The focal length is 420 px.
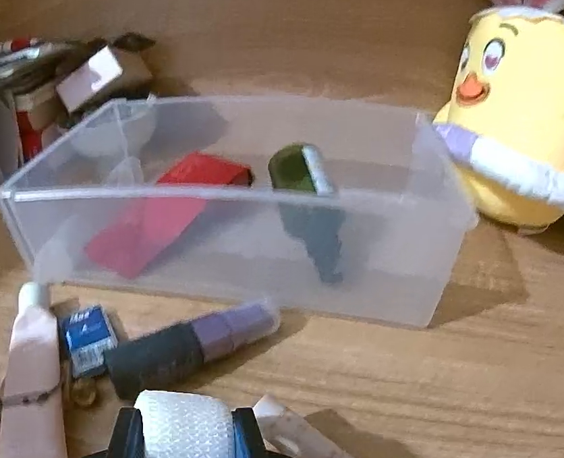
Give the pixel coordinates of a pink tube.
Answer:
(30, 412)

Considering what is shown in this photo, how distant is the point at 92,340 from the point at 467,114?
0.298 metres

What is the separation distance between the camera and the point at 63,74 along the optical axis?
0.342m

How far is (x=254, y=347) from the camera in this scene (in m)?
0.210

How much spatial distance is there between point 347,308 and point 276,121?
6.61 inches

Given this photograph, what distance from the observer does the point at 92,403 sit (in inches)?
6.84

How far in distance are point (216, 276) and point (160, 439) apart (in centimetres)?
13.3

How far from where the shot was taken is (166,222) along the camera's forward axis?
205mm

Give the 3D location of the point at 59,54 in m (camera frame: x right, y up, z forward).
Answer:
(-0.203, 0.185, 0.346)

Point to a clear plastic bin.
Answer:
[425,291]

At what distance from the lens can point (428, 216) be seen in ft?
0.591

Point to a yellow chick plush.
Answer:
(526, 122)

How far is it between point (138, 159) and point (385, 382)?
28.4 centimetres

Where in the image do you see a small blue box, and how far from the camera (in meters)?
(87, 338), 0.201 meters

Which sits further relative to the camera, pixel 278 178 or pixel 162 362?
pixel 278 178

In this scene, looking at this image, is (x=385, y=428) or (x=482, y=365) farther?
(x=482, y=365)

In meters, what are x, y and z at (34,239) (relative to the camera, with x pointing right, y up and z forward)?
(-0.149, -0.001, 0.223)

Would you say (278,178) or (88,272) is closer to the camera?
(88,272)

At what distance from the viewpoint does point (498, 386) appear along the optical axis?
0.190 metres

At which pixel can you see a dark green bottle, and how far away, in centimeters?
(290, 170), 26.6 centimeters

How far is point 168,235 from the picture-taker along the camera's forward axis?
21.1 cm

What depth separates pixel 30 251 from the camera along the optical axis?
231 millimetres

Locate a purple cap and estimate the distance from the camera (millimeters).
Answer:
(225, 330), 193 millimeters
